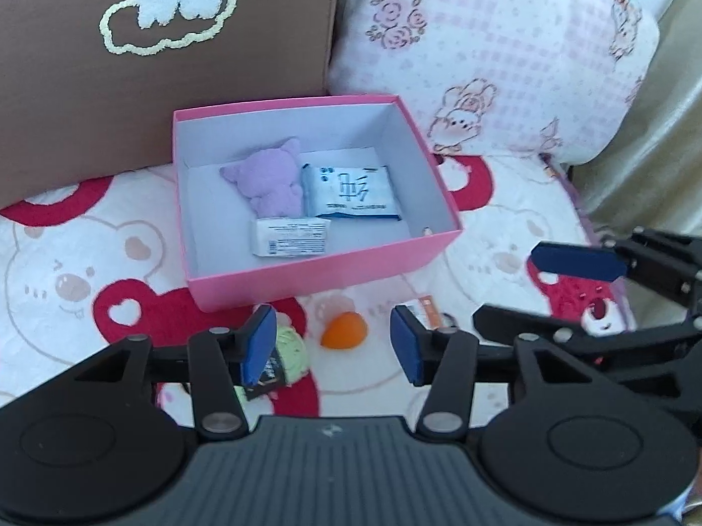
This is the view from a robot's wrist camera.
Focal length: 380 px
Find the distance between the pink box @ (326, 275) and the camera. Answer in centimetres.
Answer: 38.5 cm.
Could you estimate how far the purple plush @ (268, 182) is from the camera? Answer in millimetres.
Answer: Estimated at 450 mm.
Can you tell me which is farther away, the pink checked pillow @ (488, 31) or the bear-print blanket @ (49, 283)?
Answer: The pink checked pillow is further.
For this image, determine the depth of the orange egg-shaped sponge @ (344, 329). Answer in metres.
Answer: The orange egg-shaped sponge @ (344, 329) sits about 0.393 m away.
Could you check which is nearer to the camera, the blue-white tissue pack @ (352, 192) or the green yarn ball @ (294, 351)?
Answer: That would be the green yarn ball.
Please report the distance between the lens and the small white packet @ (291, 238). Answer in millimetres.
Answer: It's 430 mm away.
